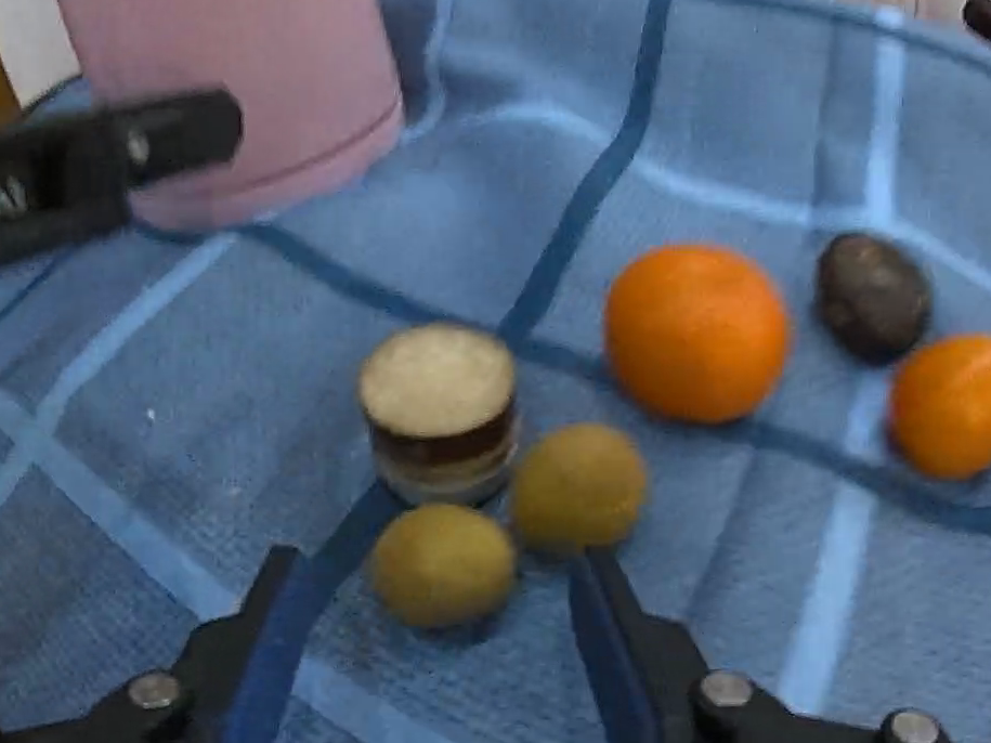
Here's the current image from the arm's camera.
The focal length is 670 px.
- gripper aperture needed for the yellow-green fruit seen at (x=445, y=562)?
- Approximately 2.8 centimeters.
- Say how far the dark round fruit seen at (x=873, y=294) is from the yellow-green fruit seen at (x=445, y=562).
- Approximately 13.6 centimeters.
- depth from camera for the yellow-green fruit seen at (x=445, y=562)
- Approximately 12.0 centimeters.
